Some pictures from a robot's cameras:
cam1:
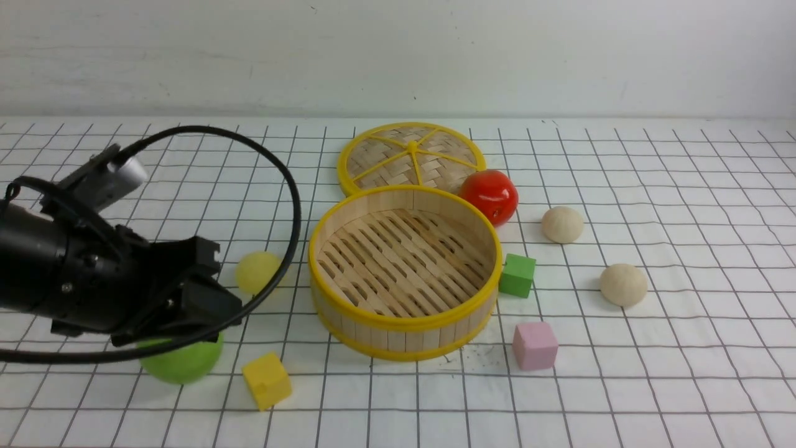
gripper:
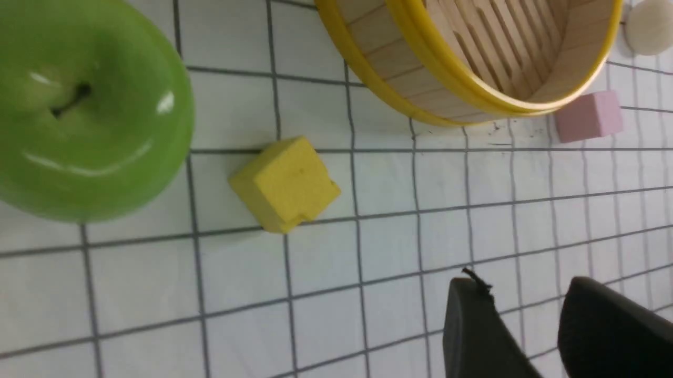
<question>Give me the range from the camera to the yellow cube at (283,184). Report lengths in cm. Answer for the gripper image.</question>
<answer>21.8 centimetres</answer>
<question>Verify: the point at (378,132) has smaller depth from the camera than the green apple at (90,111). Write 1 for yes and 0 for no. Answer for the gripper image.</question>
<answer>0</answer>
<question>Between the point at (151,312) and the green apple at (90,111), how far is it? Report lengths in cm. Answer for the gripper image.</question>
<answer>11.0 centimetres</answer>
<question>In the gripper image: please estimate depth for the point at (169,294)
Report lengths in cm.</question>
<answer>22.6 centimetres</answer>
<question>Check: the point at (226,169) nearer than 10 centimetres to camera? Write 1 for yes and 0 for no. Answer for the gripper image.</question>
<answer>0</answer>
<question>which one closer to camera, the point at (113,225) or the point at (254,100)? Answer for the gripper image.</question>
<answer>The point at (113,225)</answer>
